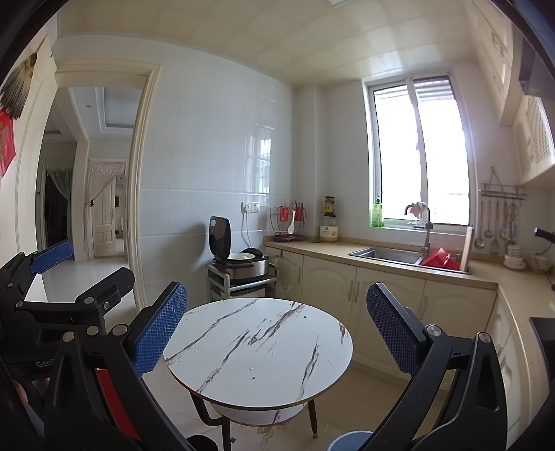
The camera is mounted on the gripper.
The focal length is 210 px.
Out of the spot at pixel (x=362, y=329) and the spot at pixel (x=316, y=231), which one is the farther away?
The spot at pixel (x=316, y=231).
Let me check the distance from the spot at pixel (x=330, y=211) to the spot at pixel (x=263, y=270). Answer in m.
0.77 m.
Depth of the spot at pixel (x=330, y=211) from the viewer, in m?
1.74 m.
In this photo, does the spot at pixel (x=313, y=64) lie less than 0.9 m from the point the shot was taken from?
No.
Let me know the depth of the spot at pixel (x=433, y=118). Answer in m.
1.19 m.
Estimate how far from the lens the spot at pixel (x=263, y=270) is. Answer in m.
1.37 m.
